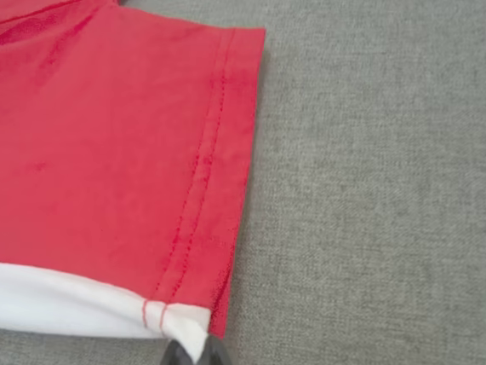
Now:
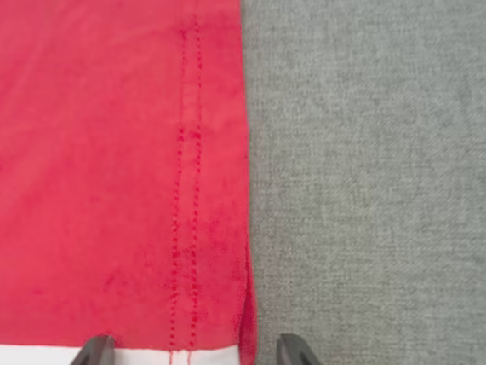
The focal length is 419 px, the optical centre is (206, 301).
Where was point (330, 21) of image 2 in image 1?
[318, 113]
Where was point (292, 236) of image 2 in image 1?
[249, 297]
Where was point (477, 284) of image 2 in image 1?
[402, 361]
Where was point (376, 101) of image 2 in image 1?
[343, 186]
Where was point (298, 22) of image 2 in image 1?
[290, 112]
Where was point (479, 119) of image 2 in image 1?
[433, 212]
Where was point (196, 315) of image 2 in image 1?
moved
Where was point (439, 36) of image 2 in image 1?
[412, 132]
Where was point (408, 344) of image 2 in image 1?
out of view
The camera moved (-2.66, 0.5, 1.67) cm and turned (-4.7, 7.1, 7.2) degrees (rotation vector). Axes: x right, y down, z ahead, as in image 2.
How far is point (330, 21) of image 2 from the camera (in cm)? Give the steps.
In image 1: (318, 113)
Lens distortion: too large to triangulate
Depth ≈ 12.8 cm
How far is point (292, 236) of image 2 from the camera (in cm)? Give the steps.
In image 1: (249, 297)
Lens distortion: small
With the camera's turn undone = (249, 297) rotated by (4.7, -7.1, -7.2) degrees = (194, 261)
Disparity in x = 194 − 292 = -98 px
Pixels from centre = 194 − 206 = -12 px
Depth = (focal length × move right − pixels from centre × move ahead) ÷ disparity = (419 × (-2.66) − (-12) × 1.67) ÷ (-98) = (-1114.54 − (-20.04)) ÷ (-98) = -1094.5 ÷ (-98) = 11.2 cm
